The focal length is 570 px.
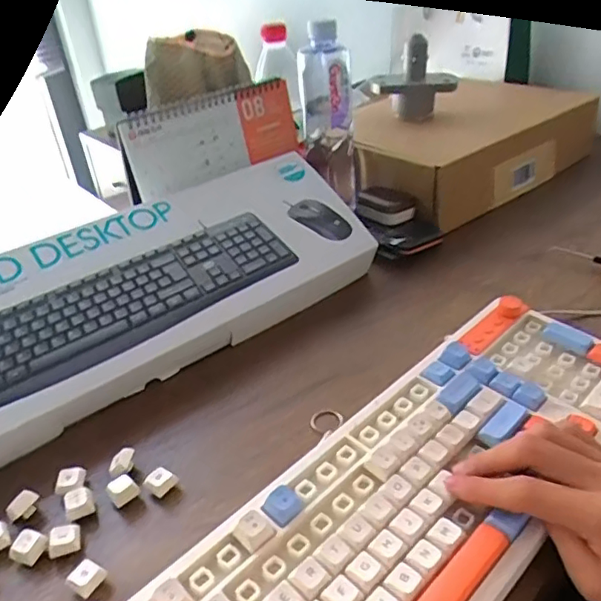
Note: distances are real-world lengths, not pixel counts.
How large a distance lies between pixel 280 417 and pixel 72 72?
7.998 ft

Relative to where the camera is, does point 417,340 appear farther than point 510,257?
No

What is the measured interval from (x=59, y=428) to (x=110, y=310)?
0.334 ft

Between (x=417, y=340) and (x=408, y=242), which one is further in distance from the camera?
(x=408, y=242)

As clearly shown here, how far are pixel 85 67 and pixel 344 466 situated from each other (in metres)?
2.533

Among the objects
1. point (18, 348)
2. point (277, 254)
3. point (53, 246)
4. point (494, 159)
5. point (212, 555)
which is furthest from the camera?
point (494, 159)

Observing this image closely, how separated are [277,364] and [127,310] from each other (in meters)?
0.138

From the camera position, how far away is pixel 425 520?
0.331 meters

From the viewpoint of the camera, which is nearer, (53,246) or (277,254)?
(53,246)

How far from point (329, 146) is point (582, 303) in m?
0.360

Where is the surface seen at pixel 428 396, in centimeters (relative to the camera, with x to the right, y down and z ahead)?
(9.5, 7.1, 42.4)

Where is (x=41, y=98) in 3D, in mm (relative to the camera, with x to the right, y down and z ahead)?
(-1101, -861, 2425)

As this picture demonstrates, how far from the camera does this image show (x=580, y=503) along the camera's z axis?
0.306 meters

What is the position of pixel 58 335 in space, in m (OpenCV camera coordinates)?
(-0.194, 0.028, 0.457)

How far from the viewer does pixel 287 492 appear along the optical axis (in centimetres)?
34.3

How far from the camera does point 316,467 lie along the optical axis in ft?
1.217

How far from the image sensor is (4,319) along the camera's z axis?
1.484 feet

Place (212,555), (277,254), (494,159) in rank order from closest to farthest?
(212,555), (277,254), (494,159)

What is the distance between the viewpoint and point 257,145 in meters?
0.671

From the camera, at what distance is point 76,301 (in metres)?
0.475

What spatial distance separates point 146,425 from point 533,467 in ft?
0.935

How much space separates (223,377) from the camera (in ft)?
1.603

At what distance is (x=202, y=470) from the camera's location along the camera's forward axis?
41.3 cm
